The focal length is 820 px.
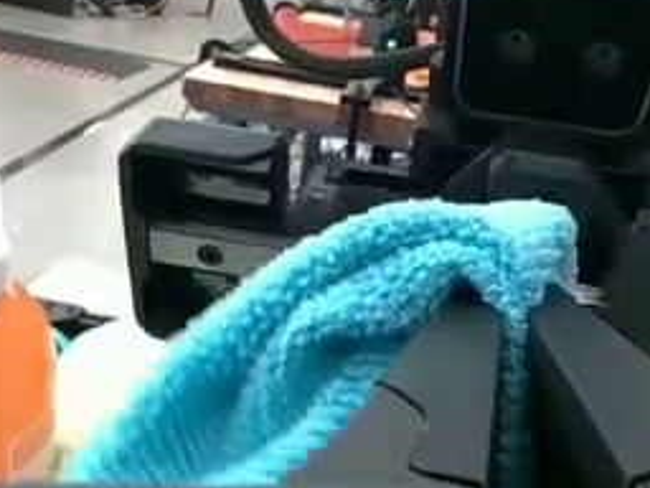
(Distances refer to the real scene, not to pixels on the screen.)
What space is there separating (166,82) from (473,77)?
4.673 meters

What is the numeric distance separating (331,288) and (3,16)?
231.42 inches

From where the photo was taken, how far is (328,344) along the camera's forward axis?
4.00 inches

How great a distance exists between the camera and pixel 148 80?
184.69 inches

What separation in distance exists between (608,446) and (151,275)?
0.155 m

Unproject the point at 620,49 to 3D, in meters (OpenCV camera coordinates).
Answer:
(0.064, -0.042, 0.170)

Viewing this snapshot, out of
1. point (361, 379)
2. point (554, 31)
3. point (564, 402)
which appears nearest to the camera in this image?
point (564, 402)

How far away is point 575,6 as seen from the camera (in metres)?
0.166

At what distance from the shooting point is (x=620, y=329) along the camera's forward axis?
16.0cm

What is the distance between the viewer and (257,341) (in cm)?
10.7

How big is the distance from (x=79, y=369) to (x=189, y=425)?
497mm

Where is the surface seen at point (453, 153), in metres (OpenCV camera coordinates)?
(0.031, -0.021, 0.193)

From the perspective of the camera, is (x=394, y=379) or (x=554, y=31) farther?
(x=554, y=31)

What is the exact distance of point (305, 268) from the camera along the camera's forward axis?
0.106m

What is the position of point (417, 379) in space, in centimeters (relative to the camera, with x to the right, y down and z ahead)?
(0.9, 1.2, 7.6)

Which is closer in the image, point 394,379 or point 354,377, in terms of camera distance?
point 394,379

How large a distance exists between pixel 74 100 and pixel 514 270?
14.309 feet

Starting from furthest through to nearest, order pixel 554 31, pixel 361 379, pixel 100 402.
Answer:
pixel 100 402 > pixel 554 31 > pixel 361 379

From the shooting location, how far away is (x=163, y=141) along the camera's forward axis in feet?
0.617

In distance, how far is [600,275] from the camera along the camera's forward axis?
0.161 metres

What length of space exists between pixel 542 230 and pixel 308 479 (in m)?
0.052

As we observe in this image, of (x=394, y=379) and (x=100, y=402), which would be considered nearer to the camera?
(x=394, y=379)

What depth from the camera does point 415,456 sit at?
0.208 feet
